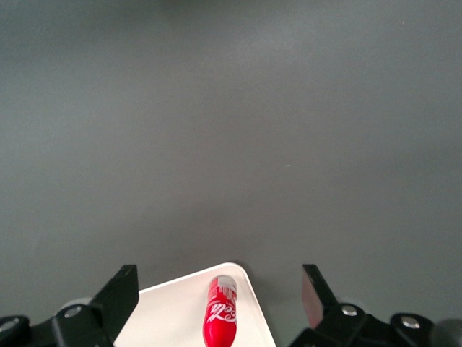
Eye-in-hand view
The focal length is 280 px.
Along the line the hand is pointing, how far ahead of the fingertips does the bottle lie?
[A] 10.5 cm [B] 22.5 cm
B
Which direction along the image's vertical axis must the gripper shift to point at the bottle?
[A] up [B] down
B
